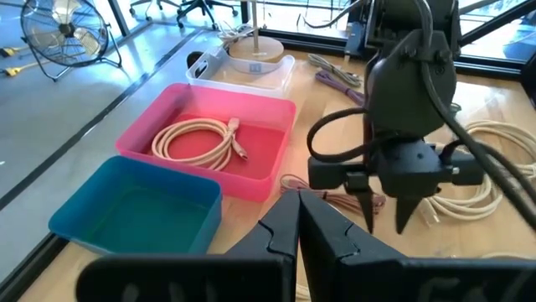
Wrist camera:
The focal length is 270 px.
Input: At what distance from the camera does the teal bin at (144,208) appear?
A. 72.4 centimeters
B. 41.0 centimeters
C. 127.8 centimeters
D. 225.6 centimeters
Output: B
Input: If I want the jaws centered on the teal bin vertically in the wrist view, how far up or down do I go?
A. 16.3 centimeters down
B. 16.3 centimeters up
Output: A
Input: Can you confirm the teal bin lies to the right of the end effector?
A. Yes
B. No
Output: B
